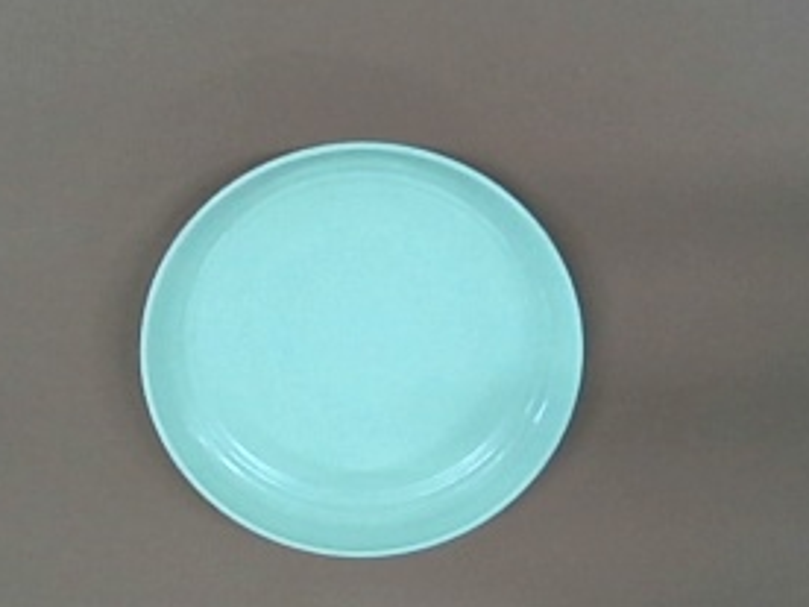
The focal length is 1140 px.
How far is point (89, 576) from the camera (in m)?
0.57
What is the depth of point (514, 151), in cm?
50.6
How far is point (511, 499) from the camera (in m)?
0.53
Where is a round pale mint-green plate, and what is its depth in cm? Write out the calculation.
Position in the image: (364, 324)
Endpoints: (142, 350), (581, 350)
Size in the image = 581 - 142 = 439 px
Physical size ~ 19.7 cm
Distance = focal length * physical size / size in the image = 1140 * 19.7 / 439 = 51.2 cm
